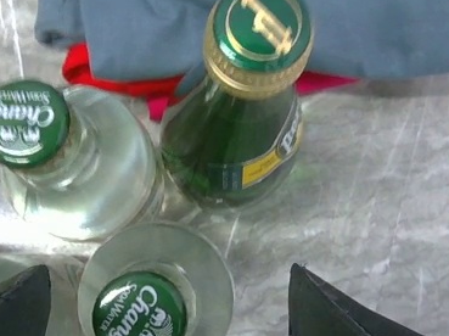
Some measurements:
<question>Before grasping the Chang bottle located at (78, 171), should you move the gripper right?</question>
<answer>no</answer>
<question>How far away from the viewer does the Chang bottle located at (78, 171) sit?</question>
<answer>0.158 metres</answer>
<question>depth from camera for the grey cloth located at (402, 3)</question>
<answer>0.259 metres</answer>
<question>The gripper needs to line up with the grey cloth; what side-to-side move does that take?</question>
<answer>right: 0.124 metres</answer>
